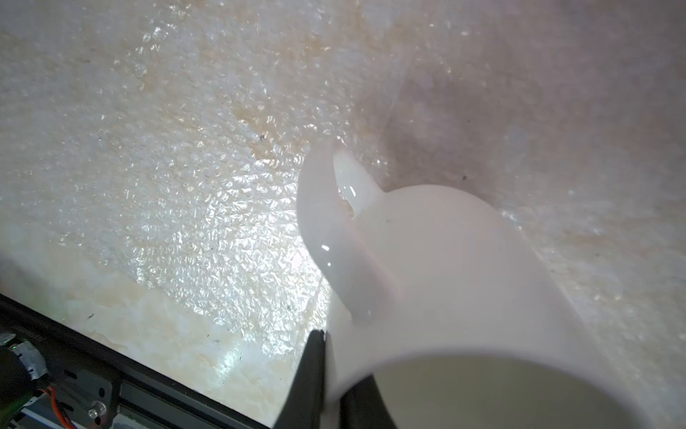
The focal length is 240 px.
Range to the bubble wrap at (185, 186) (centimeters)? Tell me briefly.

I'd say 18.3 centimeters.

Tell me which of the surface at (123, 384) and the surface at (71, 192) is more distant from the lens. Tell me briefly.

the surface at (123, 384)

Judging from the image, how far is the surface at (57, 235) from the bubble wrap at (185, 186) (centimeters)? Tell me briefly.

They're about 13.8 centimeters apart.

